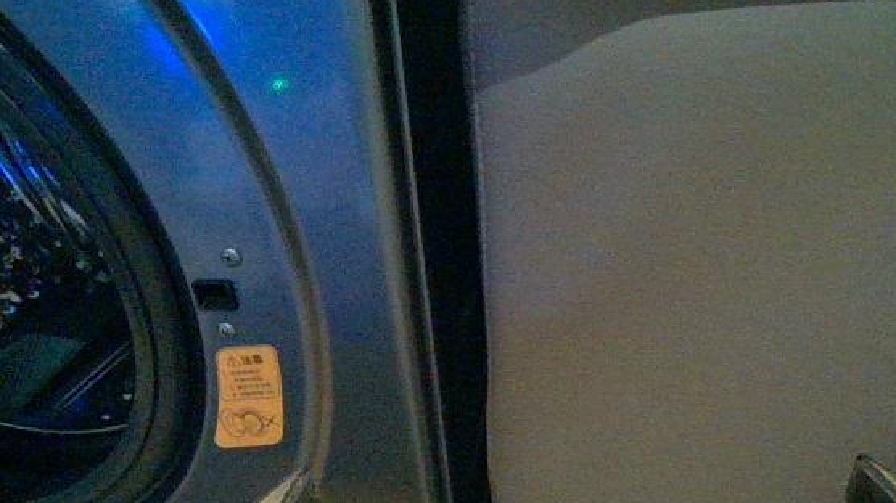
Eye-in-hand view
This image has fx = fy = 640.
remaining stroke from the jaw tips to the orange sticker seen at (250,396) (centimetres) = 18.1
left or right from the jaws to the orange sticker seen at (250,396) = left
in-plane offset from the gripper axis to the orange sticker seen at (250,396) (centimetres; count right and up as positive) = -14.0, -11.5
